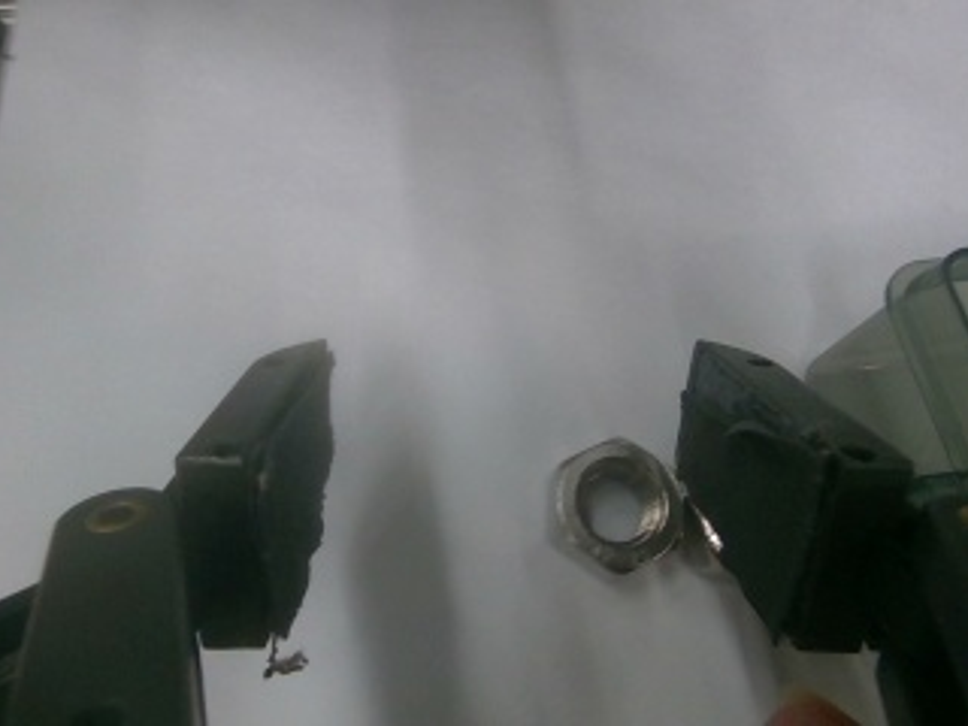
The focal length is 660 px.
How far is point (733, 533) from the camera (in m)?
0.085
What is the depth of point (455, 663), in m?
0.113
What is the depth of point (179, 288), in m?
0.140
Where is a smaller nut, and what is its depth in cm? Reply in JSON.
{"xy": [612, 464], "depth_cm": 11.8}
